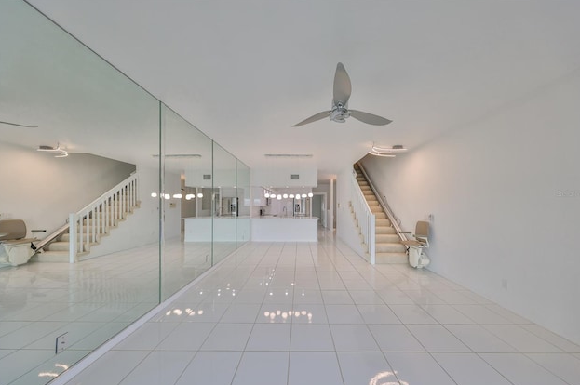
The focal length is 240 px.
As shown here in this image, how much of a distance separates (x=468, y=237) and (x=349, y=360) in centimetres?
332

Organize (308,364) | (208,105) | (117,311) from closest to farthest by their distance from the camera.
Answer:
(308,364) < (117,311) < (208,105)

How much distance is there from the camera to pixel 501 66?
2.44 meters

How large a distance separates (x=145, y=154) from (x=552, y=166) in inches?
211

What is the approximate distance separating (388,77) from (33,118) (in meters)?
3.55

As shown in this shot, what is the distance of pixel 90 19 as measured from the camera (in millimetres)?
1849

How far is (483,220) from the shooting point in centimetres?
382

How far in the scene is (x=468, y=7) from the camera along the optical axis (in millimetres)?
1738

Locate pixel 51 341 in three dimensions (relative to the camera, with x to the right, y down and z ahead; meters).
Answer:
(-2.25, 1.41, 2.23)

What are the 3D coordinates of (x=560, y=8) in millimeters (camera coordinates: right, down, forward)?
(2001, -1358, 1733)

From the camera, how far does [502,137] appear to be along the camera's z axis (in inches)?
138

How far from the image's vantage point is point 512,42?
207 centimetres

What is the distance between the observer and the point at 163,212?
370 cm

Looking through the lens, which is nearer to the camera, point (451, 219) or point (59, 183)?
point (59, 183)

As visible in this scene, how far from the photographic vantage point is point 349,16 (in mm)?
1820

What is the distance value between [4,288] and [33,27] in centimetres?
218

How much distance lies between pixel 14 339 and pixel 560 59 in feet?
19.5

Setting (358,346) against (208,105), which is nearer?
(358,346)

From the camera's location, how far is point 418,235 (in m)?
5.35

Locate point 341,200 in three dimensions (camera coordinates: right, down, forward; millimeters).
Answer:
(2187, 340, 10040)

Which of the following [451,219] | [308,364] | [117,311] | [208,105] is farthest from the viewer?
[451,219]

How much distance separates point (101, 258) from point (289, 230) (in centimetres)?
675

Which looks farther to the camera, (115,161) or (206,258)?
(206,258)
